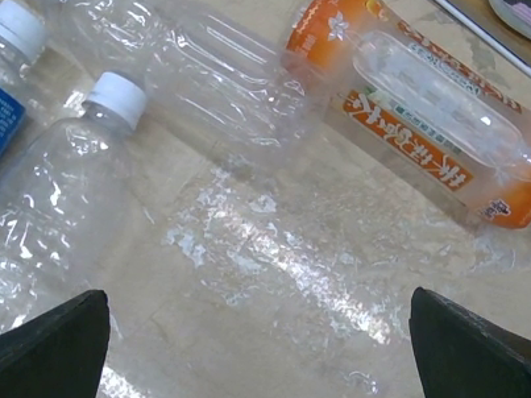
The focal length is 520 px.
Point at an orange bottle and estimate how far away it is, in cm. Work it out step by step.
Position in the image: (488, 150)
Opposite edges: (425, 171), (488, 83)
Apparent span = √((488 − 425)² + (171 − 83)²) = 108 px
Real span ≈ 5.8 cm
Depth = focal length × real span ÷ apparent span = 520 × 5.8 ÷ 108 = 27.9 cm
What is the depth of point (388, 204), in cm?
33.2
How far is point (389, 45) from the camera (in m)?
0.28
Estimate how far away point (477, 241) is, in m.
0.33
